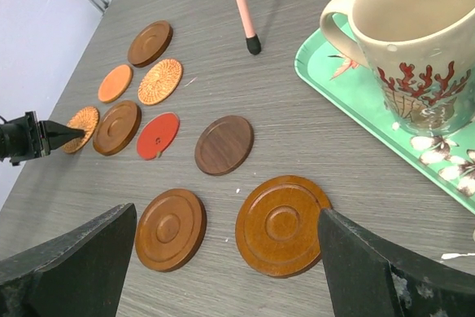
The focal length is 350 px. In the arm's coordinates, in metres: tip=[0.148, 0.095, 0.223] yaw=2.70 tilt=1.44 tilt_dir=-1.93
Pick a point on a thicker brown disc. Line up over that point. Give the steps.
Thicker brown disc: at (277, 241)
Spot straight below the gripper: (357, 302)
Offset right in the image ≈ -0.068 m
Offset up in the image ≈ 0.066 m
Image right, in the arm's axes = (cos(yaw), sin(yaw)) = (cos(2.70), sin(2.70)) = (-0.904, 0.427)
Image up, in the arm's axes = (-sin(yaw), cos(yaw)) = (-0.427, -0.904)
Move = offset right × image right + offset up × image up = -0.068 × (-0.904, 0.427) + 0.066 × (-0.427, -0.904) = (0.033, -0.089) m
New position = tip + move = (0.148, 0.095) + (0.033, -0.089) = (0.181, 0.006) m
Length of the move = √(0.033² + (-0.089)²) = 0.095 m
Lined up before moving (within 0.02 m)? 0.095 ≥ 0.02, so no
